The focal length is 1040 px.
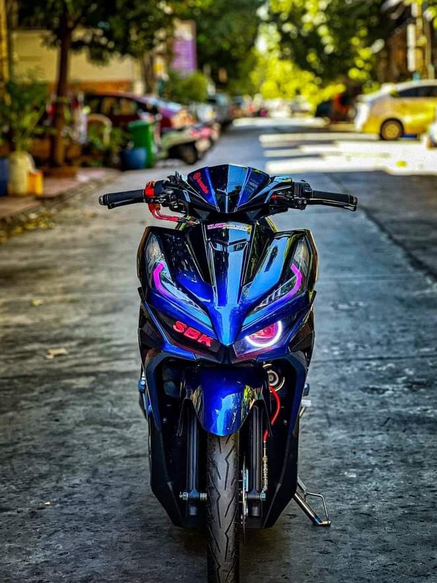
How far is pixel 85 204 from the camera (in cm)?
1742

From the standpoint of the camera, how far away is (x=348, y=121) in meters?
49.5

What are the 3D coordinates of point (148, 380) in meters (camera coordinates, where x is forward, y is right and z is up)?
(3.65, -0.24, -0.31)

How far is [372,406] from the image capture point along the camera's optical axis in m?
5.73

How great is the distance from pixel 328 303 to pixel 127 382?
2625mm

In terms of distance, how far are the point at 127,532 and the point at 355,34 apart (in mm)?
45517

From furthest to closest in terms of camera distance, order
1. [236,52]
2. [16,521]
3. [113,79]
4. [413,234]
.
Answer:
[236,52] → [113,79] → [413,234] → [16,521]

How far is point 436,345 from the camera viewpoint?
7.00 m

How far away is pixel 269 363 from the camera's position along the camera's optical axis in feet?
11.9

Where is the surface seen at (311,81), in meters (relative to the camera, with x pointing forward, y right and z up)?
(54.90, 4.89, 11.06)

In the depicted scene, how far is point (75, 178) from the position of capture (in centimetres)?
2198

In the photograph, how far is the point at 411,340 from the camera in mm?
7166

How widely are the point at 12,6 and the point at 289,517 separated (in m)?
27.2

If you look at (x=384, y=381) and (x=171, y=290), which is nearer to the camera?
(x=171, y=290)

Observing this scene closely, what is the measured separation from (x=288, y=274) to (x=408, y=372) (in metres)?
2.97

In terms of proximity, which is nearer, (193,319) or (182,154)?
(193,319)

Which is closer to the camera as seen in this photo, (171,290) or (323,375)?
(171,290)

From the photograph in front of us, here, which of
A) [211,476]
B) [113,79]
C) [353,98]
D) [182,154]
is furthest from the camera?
[353,98]

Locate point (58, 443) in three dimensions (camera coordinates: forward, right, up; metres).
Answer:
(5.33, -0.82, -0.78)

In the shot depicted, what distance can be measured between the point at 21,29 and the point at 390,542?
33115 mm

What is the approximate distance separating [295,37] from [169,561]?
54003 mm

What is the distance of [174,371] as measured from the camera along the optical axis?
3732mm

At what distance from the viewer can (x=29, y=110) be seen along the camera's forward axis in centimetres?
1915
